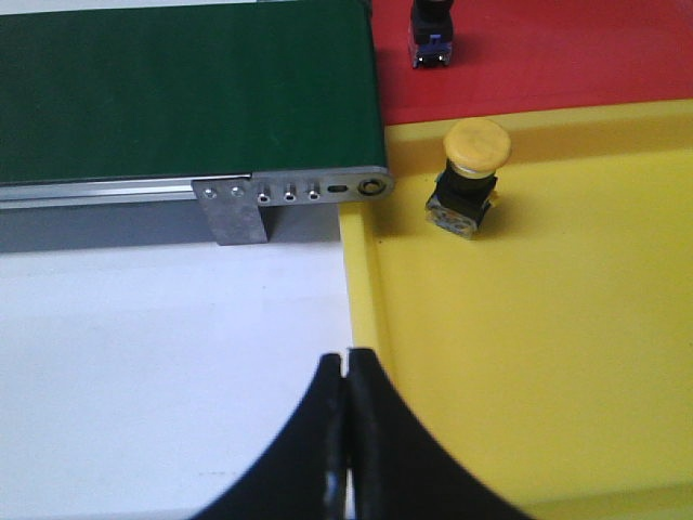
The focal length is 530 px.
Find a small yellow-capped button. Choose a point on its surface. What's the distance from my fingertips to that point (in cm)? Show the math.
Where the fingertips would meet: pixel (357, 393), depth ≈ 11.7 cm
Small yellow-capped button: pixel (478, 143), depth ≈ 29.6 cm
Forward = object depth - fingertip depth = 29.6 - 11.7 = 17.9 cm
Right of the fingertips ≈ 7.2 cm
Down from the fingertips ≈ -8.9 cm
Total distance = √(forward² + right² + down²) = √(17.9² + 7.2² + (-8.9)²) = 21.2 cm
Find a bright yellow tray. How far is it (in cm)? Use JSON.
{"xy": [535, 340], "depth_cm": 31.6}
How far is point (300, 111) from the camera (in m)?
0.323
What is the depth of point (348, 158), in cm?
30.2
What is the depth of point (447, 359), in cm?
31.2
